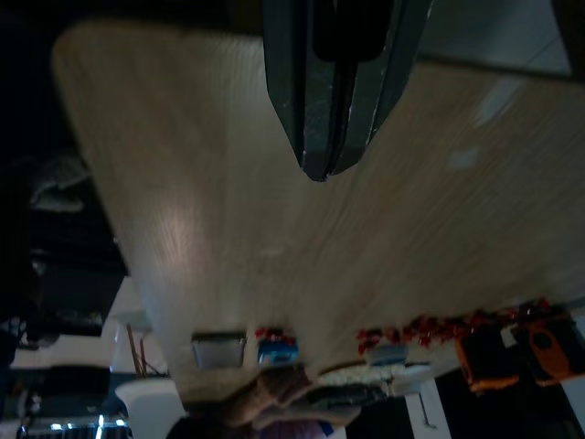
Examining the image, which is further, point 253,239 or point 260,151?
point 253,239

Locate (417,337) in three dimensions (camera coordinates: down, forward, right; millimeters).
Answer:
(197, 622, 212)

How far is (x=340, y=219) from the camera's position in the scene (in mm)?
287

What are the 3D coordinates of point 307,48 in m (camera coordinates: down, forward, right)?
(-0.030, 0.063, 0.002)

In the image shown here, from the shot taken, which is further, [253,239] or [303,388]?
[303,388]

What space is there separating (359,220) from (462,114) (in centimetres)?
11.3

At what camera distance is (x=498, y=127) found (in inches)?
8.68

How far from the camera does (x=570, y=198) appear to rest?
0.302 metres

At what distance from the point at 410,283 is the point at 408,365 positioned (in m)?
0.510

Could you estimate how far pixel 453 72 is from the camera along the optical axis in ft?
0.594

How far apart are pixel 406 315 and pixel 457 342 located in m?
0.152

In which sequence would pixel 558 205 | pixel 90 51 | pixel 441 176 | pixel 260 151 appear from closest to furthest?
pixel 90 51 < pixel 260 151 < pixel 441 176 < pixel 558 205

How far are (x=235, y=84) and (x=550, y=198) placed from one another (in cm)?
27.5

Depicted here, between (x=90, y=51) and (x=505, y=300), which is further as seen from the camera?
(x=505, y=300)

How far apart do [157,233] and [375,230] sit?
0.174 meters

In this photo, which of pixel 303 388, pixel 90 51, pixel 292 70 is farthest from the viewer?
pixel 303 388

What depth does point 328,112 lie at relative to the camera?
74mm

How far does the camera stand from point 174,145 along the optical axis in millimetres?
198

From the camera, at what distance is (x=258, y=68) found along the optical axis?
0.539ft

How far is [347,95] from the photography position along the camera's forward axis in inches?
2.76

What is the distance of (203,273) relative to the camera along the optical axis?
13.38 inches

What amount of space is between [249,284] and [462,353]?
1.389ft

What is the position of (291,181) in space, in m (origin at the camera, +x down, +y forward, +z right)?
(-0.027, 0.237, -0.001)
